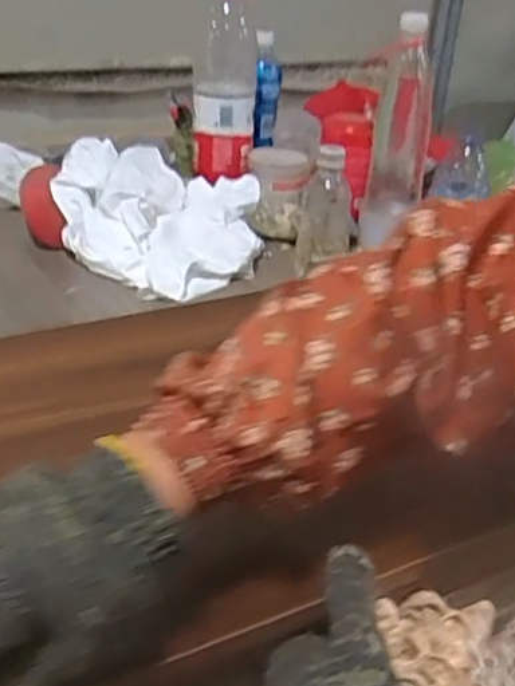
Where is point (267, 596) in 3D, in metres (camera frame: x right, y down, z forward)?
(0.005, 0.132, 0.389)

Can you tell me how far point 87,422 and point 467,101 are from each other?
1598 millimetres

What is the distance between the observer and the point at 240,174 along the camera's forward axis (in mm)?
1022

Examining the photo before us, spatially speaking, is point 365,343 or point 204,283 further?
point 204,283

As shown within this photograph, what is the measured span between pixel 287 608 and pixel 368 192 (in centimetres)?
76.2

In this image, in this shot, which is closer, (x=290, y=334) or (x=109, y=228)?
(x=290, y=334)

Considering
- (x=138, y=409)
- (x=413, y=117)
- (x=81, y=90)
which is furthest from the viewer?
(x=81, y=90)

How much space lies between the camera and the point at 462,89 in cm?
185.7

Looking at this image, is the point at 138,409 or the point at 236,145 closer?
the point at 138,409

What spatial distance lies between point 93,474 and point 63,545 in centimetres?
4.1

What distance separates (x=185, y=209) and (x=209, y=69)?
0.224 metres

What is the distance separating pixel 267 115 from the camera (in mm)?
1226

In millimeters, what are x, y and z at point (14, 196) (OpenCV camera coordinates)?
(-339, -204, 1071)

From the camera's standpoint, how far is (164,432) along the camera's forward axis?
333mm

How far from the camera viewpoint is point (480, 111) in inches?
73.12

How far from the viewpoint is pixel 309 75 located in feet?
5.145

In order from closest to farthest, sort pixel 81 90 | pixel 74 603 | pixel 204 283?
1. pixel 74 603
2. pixel 204 283
3. pixel 81 90

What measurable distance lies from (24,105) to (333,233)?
0.749 meters

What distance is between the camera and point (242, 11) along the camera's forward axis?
1.009 m

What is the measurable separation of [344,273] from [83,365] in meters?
0.284

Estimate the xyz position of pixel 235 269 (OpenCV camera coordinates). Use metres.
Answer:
(-0.026, -0.086, 0.909)

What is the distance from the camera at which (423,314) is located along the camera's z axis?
1.179ft

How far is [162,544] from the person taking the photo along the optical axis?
316 millimetres
